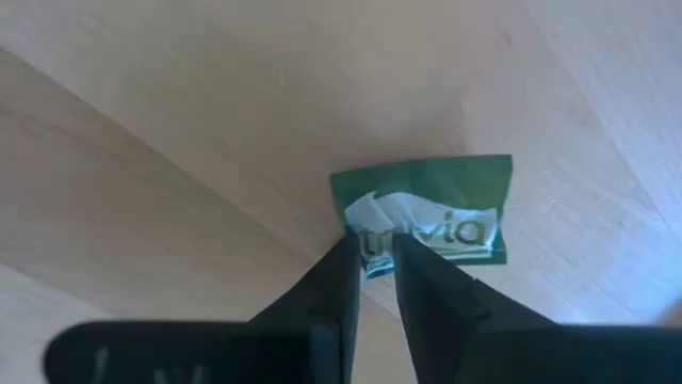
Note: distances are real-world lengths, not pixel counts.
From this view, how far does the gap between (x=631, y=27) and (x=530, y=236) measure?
61 mm

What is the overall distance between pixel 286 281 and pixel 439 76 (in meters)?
0.066

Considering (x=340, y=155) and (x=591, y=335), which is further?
(x=340, y=155)

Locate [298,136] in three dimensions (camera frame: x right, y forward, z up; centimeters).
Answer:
(-0.9, 8.1, 1.3)

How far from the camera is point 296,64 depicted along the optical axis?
0.077m

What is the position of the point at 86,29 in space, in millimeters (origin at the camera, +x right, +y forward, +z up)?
(-50, 67, 32)

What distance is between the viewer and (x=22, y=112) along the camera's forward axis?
70mm

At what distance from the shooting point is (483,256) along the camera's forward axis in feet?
0.319

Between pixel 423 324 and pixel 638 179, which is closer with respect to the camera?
pixel 423 324

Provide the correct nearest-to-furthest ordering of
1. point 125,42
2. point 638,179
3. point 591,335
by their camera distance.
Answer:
1. point 591,335
2. point 125,42
3. point 638,179

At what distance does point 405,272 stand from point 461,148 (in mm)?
35

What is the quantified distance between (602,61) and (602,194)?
0.039 m

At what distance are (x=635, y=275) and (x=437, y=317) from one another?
0.098 meters

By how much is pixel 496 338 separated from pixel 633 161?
0.303 ft

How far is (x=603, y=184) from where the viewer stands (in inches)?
4.05

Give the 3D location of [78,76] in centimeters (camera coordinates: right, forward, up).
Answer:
(-5.3, 6.9, 2.3)

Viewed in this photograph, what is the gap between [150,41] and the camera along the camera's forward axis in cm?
7.0

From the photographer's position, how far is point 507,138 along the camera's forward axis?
0.302ft

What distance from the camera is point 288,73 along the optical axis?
7.7cm

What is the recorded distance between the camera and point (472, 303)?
0.061 meters

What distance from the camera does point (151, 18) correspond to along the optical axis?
6.9 centimetres

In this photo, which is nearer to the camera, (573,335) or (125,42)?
(573,335)

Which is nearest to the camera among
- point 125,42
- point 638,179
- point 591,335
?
point 591,335
